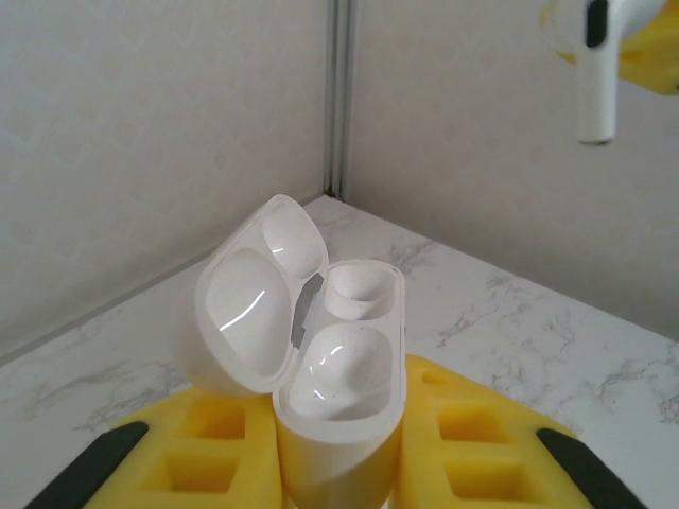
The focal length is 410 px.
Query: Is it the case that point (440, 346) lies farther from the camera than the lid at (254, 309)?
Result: yes
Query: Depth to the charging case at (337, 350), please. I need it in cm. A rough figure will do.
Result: 7
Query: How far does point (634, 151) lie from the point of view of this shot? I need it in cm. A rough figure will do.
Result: 51
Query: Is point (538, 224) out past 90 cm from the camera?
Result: no
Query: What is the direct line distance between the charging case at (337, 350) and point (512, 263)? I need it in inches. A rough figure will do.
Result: 26
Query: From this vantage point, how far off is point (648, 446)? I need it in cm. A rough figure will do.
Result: 39
